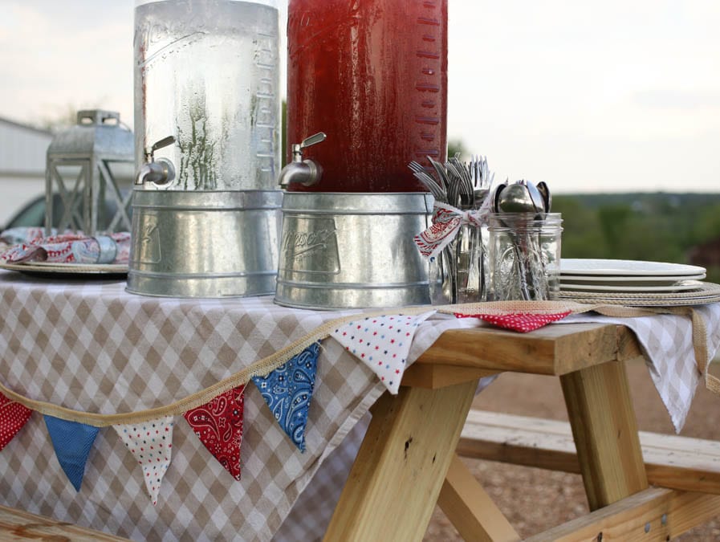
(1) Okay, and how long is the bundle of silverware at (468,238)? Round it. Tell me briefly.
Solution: around 20 cm
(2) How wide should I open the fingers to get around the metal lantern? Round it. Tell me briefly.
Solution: 17 cm or so.
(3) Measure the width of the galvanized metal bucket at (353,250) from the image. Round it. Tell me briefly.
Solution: About 18 cm across.
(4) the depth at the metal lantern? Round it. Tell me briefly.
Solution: Around 256 cm.
